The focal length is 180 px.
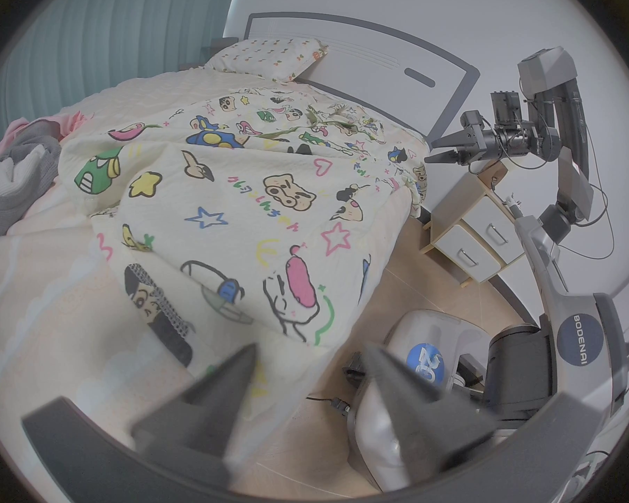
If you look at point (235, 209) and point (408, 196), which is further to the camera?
point (408, 196)

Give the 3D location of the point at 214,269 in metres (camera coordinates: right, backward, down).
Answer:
(-0.054, -0.089, 0.010)

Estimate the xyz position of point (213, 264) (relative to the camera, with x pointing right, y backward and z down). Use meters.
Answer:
(-0.055, -0.091, 0.007)

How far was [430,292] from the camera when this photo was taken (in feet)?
2.43

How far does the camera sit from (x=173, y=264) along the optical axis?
8.6 centimetres

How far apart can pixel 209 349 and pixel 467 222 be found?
93.1 cm

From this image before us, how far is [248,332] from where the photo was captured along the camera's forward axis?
85 mm

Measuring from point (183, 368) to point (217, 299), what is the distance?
39 millimetres

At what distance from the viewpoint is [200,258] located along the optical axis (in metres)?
0.09

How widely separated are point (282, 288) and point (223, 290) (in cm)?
3.2

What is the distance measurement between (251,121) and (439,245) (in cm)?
89.8

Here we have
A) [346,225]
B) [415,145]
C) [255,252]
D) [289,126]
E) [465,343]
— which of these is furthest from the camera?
[415,145]

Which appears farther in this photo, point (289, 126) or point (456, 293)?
point (456, 293)

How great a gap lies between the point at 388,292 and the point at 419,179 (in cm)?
45.4

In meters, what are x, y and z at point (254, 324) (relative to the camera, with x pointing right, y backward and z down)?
(-0.031, -0.086, 0.037)

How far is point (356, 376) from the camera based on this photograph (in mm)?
384

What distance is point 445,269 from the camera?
2.883 feet

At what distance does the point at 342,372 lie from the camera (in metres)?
0.45

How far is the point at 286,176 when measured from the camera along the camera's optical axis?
0.16 m

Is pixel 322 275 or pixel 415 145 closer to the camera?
pixel 322 275

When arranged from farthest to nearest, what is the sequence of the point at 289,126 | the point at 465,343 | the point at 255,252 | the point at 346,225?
1. the point at 465,343
2. the point at 289,126
3. the point at 346,225
4. the point at 255,252

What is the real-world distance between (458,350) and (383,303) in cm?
33.2

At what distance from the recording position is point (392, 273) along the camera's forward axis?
2.415 feet
